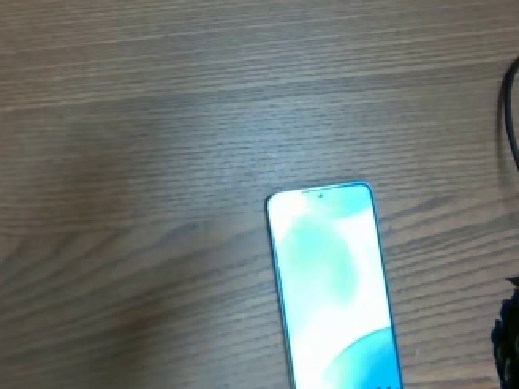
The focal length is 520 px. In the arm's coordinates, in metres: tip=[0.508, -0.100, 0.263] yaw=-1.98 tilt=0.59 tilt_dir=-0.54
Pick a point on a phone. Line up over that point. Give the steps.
Phone: at (322, 219)
Going straight down, the gripper lands at: (185, 239)
Gap right in the image: about 0.094 m
Gap up in the image: about 0.015 m
Image right, in the arm's axes = (cos(yaw), sin(yaw)) = (cos(-1.98), sin(-1.98)) = (-0.398, -0.917)
Image up, in the arm's axes = (-sin(yaw), cos(yaw)) = (0.917, -0.398)
Move = gap right * image right + gap up * image up = 0.094 * (-0.398, -0.917) + 0.015 * (0.917, -0.398) = (-0.024, -0.092) m
Target = tip + move = (0.508, -0.100) + (-0.024, -0.092) = (0.484, -0.192) m
Distance to move = sqrt((-0.024)^2 + (-0.092)^2) = 0.095 m
Lined up already (within 0.02 m)? 0.095 >= 0.02, so no
